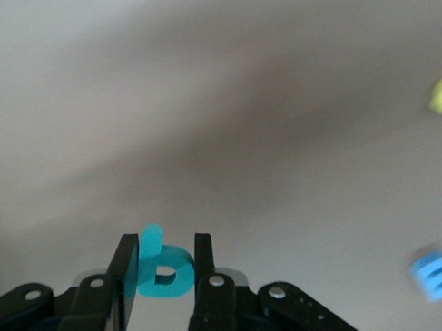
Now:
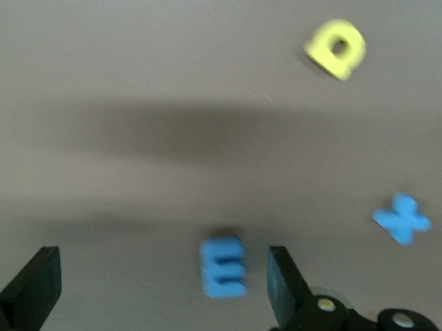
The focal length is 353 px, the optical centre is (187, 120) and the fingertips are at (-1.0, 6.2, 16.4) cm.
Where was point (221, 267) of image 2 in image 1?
[433, 277]
